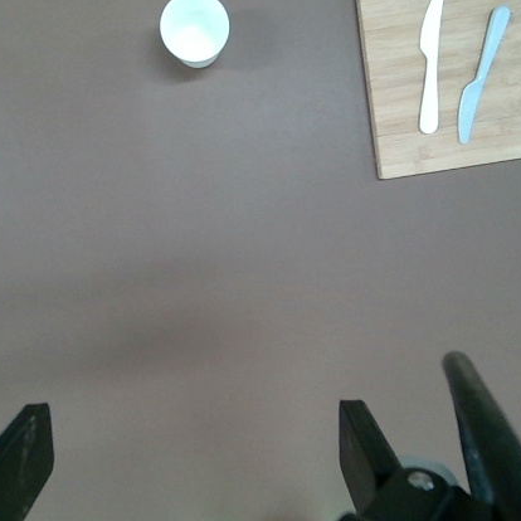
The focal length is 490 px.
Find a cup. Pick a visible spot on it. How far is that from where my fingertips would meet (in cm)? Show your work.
Where the fingertips would meet: pixel (195, 408), depth ≈ 16.4 cm
Cup: pixel (194, 22), depth ≈ 57.0 cm
Forward = object depth - fingertip depth = 57.0 - 16.4 = 40.6 cm
Right of the fingertips ≈ -2.8 cm
Down from the fingertips ≈ -30.5 cm
Total distance = √(forward² + right² + down²) = √(40.6² + (-2.8)² + (-30.5)²) = 50.9 cm
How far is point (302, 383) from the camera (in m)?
0.67
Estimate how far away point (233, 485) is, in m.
0.68
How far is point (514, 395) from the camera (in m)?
0.67
